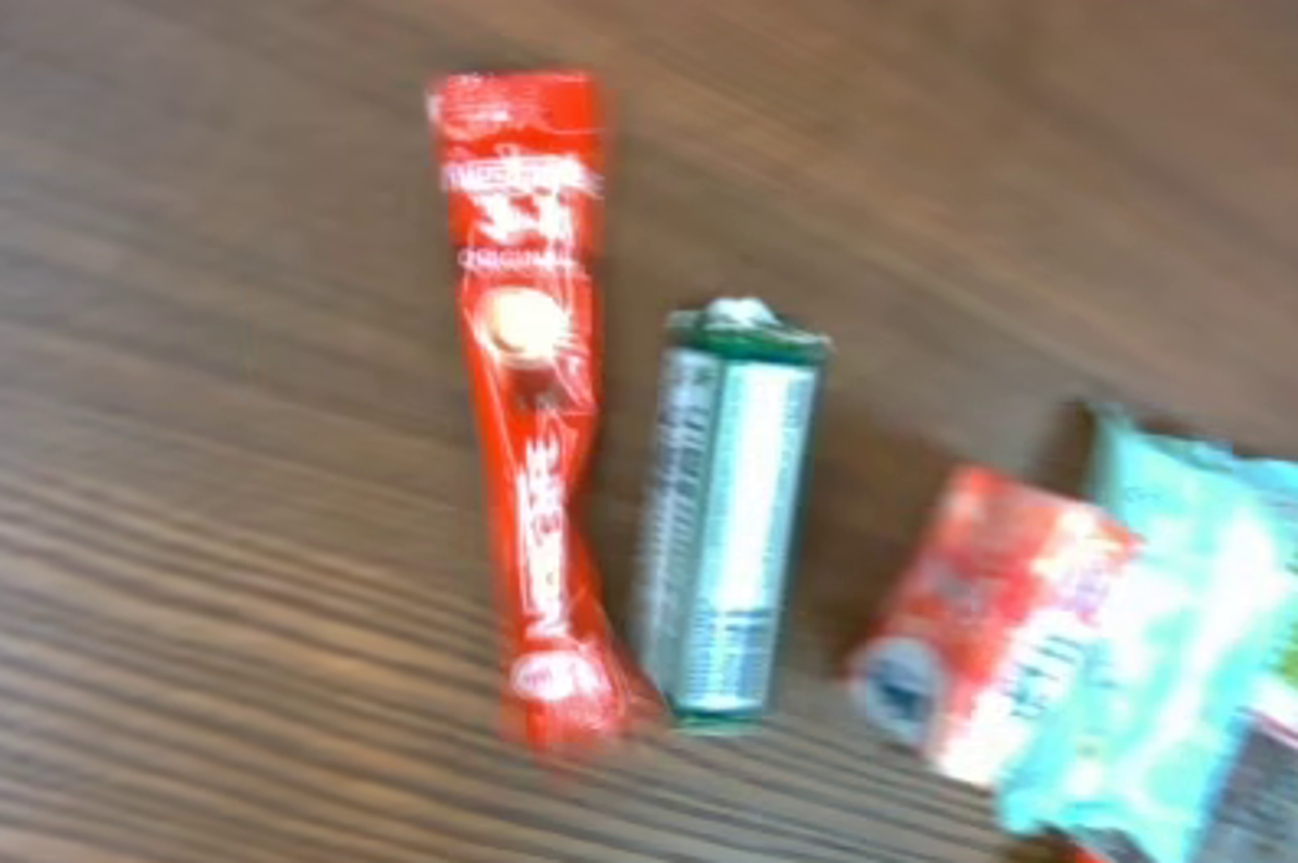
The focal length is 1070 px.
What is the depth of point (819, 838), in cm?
32.0
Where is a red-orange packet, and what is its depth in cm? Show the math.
Location: (514, 119)
Edge pixels: (510, 72), (596, 740)
Size in the image = √((596 - 510)² + (740 - 72)²) = 674 px
Real size ≈ 15.9 cm
Depth = focal length · real size / size in the image = 1070 · 15.9 / 674 = 25.2 cm
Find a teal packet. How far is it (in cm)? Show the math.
Location: (1119, 773)
Edge pixels: (1105, 838), (1216, 445)
Size in the image = √((1216 - 1105)² + (838 - 445)²) = 408 px
Real size ≈ 12.2 cm
Depth = focal length · real size / size in the image = 1070 · 12.2 / 408 = 32.0 cm
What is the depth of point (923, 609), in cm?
28.0
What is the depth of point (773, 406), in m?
0.236
